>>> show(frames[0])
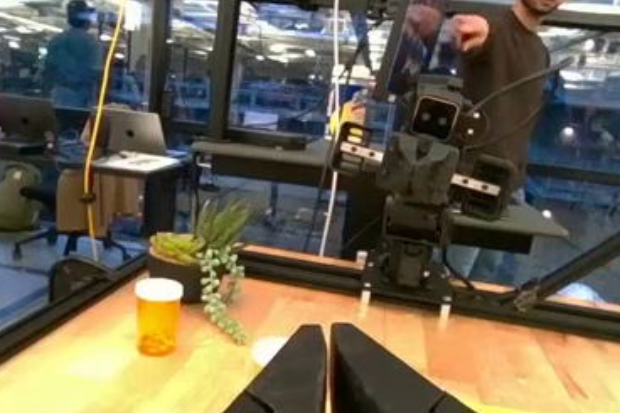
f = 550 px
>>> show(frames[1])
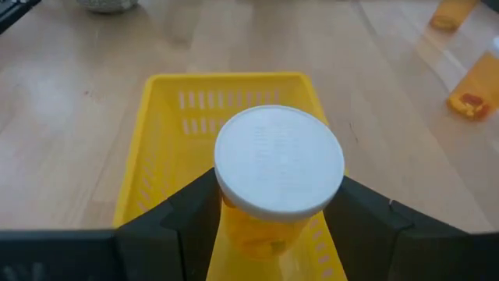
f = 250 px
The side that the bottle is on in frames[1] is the right.
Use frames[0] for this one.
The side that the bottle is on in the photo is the left.
